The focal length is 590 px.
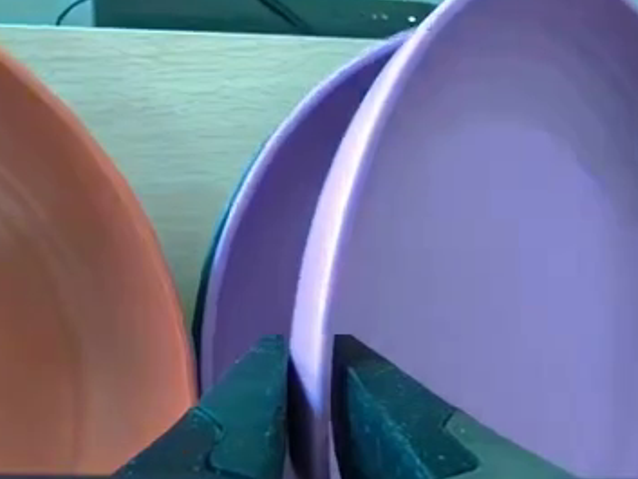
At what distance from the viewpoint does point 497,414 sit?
0.554 ft

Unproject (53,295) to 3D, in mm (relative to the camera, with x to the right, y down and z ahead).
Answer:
(-65, 14, 137)

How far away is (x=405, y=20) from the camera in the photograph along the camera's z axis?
2.469 ft

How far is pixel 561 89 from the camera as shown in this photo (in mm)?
167

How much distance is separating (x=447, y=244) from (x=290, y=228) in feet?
0.13

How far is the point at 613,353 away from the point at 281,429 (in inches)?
6.33

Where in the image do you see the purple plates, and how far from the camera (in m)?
(548,237), 0.177 m

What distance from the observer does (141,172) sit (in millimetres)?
175

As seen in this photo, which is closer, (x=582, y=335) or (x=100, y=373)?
(x=100, y=373)

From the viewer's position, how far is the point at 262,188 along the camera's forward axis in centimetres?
14.9

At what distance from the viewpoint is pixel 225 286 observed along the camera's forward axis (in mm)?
145

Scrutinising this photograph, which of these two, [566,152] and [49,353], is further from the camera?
[566,152]

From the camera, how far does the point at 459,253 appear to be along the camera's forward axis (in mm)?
154

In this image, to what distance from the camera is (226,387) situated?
79 millimetres

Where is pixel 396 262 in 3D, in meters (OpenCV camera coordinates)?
(0.017, 0.006, 0.138)

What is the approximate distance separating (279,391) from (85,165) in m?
0.07

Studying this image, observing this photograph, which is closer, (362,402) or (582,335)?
(362,402)

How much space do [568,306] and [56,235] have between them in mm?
149
